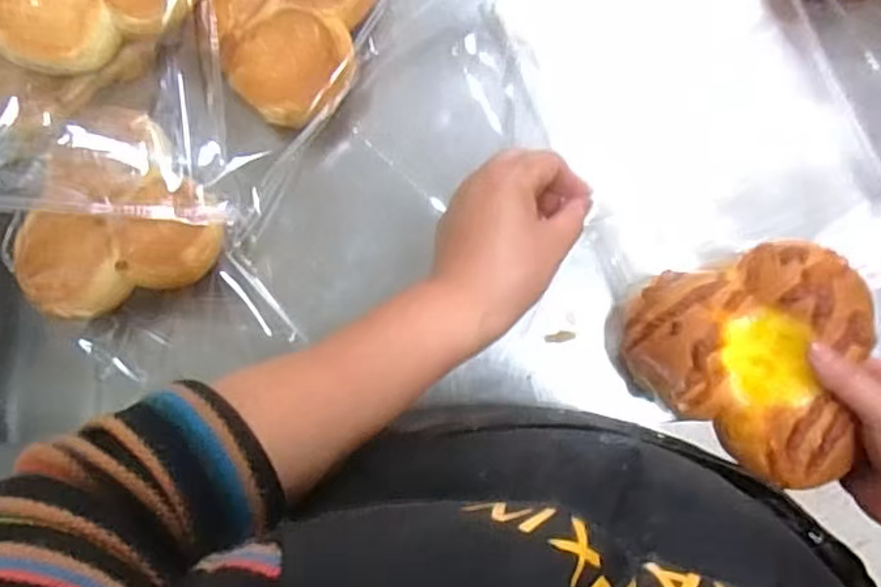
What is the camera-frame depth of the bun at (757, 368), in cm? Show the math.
Edge pixels: (617, 340), (877, 340)
Physical span across the view ≈ 15.6 cm
Span in pixels = 877 − 617 = 260 px
Focal length ≈ 750 px
Depth = focal length × physical span ÷ span in pixels = 750 × 15.6 ÷ 260 = 45.0 cm
